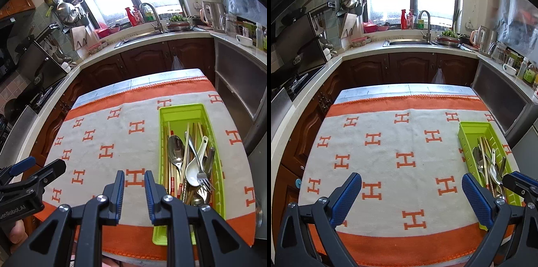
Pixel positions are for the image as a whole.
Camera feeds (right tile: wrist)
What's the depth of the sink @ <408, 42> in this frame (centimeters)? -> Estimated at 97.8 cm.
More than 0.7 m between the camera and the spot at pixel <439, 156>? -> No.
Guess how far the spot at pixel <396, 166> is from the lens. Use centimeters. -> I'd say 30.2 cm.
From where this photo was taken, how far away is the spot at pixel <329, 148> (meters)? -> Around 0.337 m.
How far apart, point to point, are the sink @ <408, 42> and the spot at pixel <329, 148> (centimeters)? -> I'd say 115.1 cm.
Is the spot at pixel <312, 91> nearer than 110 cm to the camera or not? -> Yes.
